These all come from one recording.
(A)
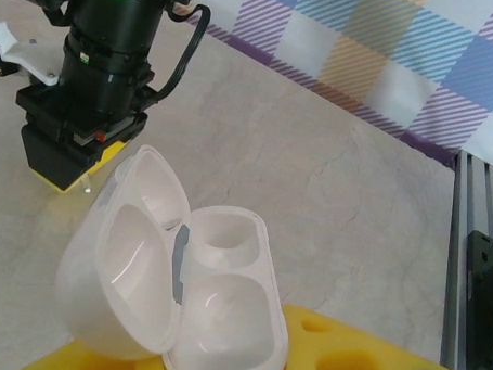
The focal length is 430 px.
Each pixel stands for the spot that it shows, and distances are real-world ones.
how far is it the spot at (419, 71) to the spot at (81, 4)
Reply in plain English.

The actual distance between the spot at (419, 71) and the spot at (81, 4) is close to 0.567 metres.

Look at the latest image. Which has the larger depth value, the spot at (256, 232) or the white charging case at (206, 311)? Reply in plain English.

Between the spot at (256, 232) and the white charging case at (206, 311), the object deeper in the scene is the spot at (256, 232).

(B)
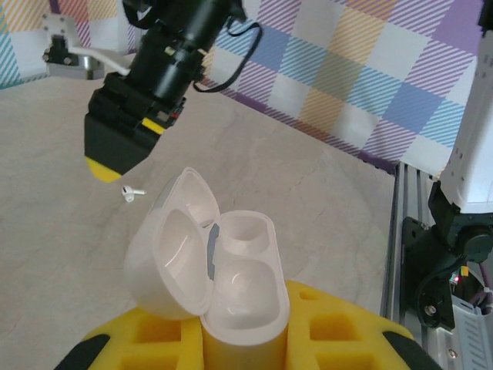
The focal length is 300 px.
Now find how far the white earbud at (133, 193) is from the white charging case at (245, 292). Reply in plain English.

The actual distance between the white charging case at (245, 292) and the white earbud at (133, 193) is close to 0.379 metres.

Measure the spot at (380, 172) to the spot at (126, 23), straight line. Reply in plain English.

distance from the spot at (380, 172) to the spot at (126, 23) is roughly 0.714 metres

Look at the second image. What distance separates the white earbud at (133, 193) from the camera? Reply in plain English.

Along the camera's viewing axis, the white earbud at (133, 193) is 0.421 metres out.

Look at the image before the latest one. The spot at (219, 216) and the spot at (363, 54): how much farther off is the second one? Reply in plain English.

Behind the spot at (219, 216), at a greater camera distance, sits the spot at (363, 54), by 0.600 metres.

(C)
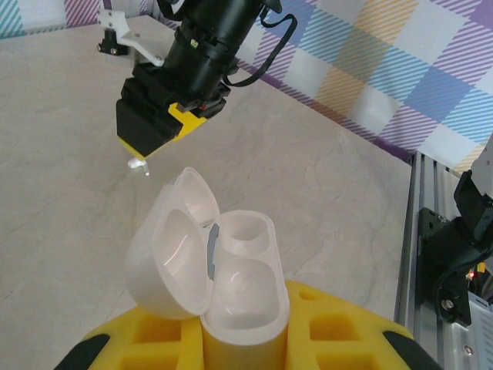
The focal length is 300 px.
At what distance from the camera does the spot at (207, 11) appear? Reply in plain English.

Relative to the camera, the spot at (207, 11) sits at a depth of 0.247 metres.

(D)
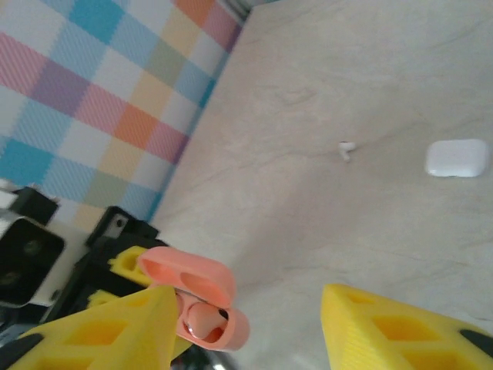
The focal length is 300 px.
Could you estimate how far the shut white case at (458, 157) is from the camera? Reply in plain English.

Seen from the camera, the shut white case at (458, 157) lies at a depth of 0.345 metres.

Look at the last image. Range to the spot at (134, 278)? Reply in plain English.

The estimated depth of the spot at (134, 278) from the camera is 0.180 metres.

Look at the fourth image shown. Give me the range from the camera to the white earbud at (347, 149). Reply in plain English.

In camera coordinates, the white earbud at (347, 149) has a depth of 0.458 metres.

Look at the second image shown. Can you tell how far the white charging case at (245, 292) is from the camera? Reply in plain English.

The white charging case at (245, 292) appears at a camera distance of 0.074 metres.

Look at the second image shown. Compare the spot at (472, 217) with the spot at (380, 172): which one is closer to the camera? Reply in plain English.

Depth-wise, of the spot at (472, 217) and the spot at (380, 172), the nearer is the spot at (472, 217).

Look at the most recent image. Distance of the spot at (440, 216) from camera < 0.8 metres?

Yes

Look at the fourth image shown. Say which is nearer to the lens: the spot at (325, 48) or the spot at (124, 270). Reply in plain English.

Of the spot at (325, 48) and the spot at (124, 270), the camera is closer to the spot at (124, 270).

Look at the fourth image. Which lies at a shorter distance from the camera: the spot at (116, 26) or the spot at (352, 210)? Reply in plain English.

The nearer to the camera, of the spot at (116, 26) and the spot at (352, 210), is the spot at (352, 210).

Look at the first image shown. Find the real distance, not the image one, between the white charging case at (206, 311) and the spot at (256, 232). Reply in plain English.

Measured point to point, the white charging case at (206, 311) and the spot at (256, 232) are 0.025 metres apart.

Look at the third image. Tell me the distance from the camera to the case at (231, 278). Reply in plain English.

The case at (231, 278) lies at roughly 0.078 metres from the camera.

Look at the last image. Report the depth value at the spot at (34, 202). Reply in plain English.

Measured from the camera, the spot at (34, 202) is 0.171 metres away.

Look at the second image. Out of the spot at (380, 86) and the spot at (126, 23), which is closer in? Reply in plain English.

Depth-wise, of the spot at (380, 86) and the spot at (126, 23), the nearer is the spot at (380, 86).

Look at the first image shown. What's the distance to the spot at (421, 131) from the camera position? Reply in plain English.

Measured from the camera, the spot at (421, 131) is 0.729 metres away.

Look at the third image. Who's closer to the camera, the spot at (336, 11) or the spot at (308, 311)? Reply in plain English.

Of the spot at (308, 311) and the spot at (336, 11), the one nearer the lens is the spot at (308, 311).

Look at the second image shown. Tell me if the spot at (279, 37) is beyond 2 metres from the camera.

No

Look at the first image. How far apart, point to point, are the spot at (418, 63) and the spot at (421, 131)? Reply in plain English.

The vector from the spot at (418, 63) to the spot at (421, 131) has a length of 0.117 metres.

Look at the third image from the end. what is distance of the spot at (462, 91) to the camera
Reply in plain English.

The estimated depth of the spot at (462, 91) from the camera is 0.597 metres.

